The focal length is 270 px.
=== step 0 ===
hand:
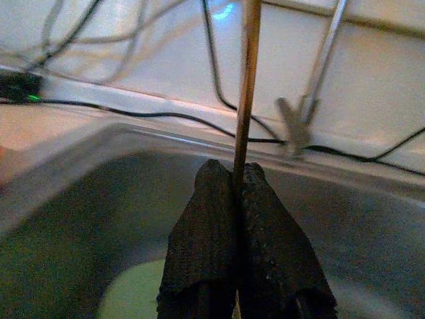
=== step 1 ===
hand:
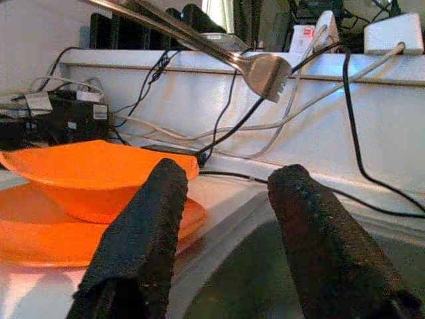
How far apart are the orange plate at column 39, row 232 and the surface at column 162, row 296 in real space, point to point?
22.7cm.
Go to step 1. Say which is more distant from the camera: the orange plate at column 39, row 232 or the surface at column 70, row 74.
The surface at column 70, row 74.
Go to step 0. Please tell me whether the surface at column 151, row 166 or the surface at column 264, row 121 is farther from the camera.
The surface at column 264, row 121.
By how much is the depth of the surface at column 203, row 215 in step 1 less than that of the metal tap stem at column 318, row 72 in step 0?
5.9cm.
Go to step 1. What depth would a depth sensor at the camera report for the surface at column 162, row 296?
6.5cm.
